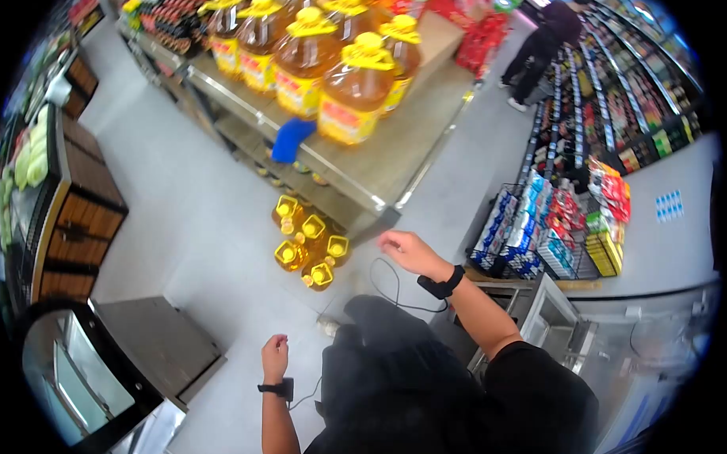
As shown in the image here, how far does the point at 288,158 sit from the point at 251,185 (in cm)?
79.5

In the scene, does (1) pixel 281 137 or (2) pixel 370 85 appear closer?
(2) pixel 370 85

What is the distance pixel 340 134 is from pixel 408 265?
367 mm

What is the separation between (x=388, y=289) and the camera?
1339 millimetres

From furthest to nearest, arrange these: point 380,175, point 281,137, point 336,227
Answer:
point 336,227 > point 380,175 > point 281,137

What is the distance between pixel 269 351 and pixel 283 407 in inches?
6.12

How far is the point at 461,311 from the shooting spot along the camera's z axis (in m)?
0.428

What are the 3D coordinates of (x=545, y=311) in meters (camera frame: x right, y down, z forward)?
(1.003, 0.482, 0.998)

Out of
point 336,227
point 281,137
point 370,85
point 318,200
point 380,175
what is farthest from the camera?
point 336,227

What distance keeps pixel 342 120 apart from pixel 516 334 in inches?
23.88

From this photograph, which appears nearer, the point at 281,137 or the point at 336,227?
the point at 281,137

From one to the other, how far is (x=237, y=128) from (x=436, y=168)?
1358mm

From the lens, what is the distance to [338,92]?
459mm

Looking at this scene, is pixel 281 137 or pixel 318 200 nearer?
pixel 281 137

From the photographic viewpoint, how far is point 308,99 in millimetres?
548

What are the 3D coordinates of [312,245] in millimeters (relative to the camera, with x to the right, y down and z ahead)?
(-245, 92, 1153)

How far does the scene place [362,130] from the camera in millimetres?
564

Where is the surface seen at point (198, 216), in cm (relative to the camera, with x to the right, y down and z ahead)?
(-101.6, -5.2, 124.4)

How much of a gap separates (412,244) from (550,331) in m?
1.313

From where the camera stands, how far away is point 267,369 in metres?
0.501

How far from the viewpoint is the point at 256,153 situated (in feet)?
3.317

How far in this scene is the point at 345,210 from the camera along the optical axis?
101.8 cm

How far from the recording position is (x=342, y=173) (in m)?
0.616
